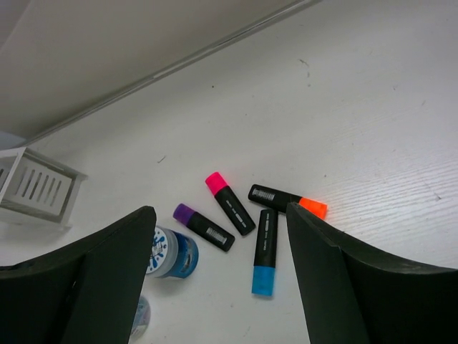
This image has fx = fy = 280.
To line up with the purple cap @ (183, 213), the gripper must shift left.
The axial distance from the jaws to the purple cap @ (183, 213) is fourteen centimetres.
